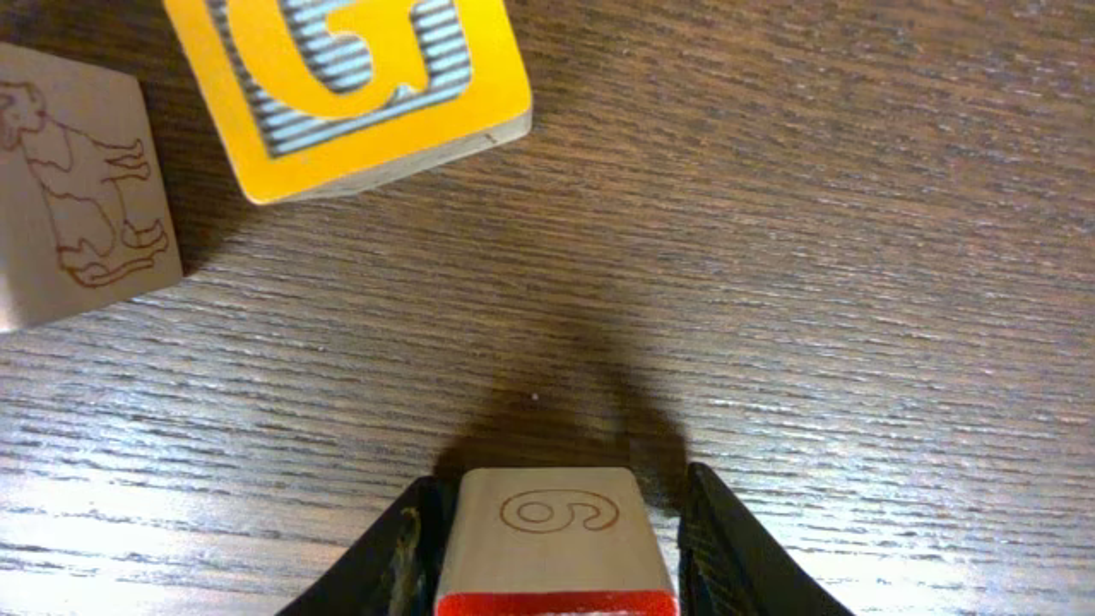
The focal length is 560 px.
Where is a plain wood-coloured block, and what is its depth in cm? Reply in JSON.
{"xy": [553, 553], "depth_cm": 7.9}
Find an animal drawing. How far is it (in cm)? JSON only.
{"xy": [81, 165], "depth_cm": 7.0}
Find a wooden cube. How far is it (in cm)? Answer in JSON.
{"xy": [89, 250], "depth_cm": 7.0}
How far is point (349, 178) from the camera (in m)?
0.063
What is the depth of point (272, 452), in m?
0.097
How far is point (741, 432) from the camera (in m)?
0.099
